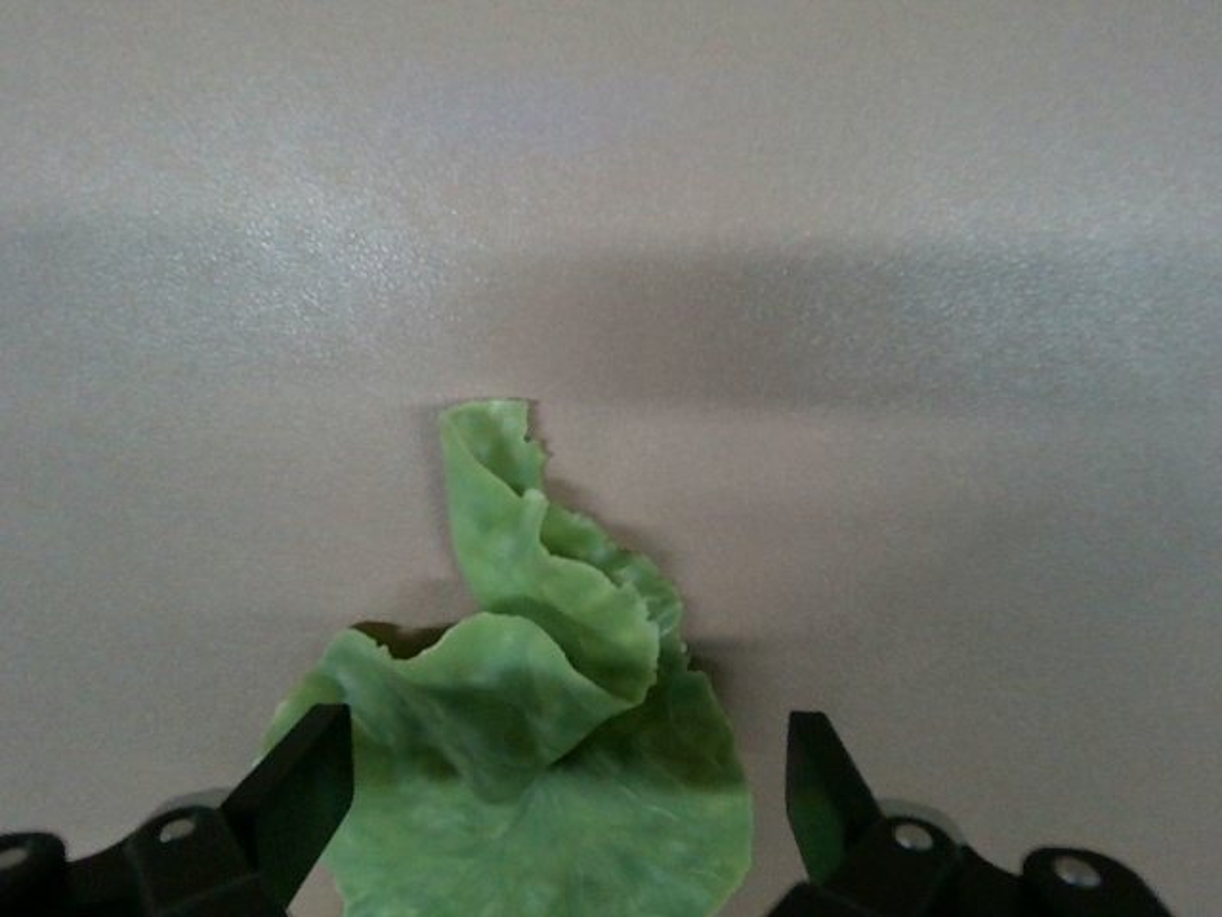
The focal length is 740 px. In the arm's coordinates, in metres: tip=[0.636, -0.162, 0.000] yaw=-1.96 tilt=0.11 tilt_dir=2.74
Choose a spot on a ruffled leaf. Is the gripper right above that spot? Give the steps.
Ruffled leaf: pixel (545, 767)
Where the gripper would land: (570, 746)
Error right in the image ≈ -0.005 m
Error up in the image ≈ -0.001 m
Image right, in the arm's axes = (cos(yaw), sin(yaw)) = (cos(-1.96), sin(-1.96)) = (-0.379, -0.925)
Image up, in the arm's axes = (-sin(yaw), cos(yaw)) = (0.925, -0.379)
Move = error right * image right + error up * image up = -0.005 * (-0.379, -0.925) + (-0.001) * (0.925, -0.379) = (0.001, 0.005) m
Target = tip + move = (0.636, -0.162) + (0.001, 0.005) = (0.637, -0.157) m
Distance to move = sqrt(0.001^2 + 0.005^2) = 0.005 m
Lined up (within 0.02 m)? 0.005 < 0.02, so yes
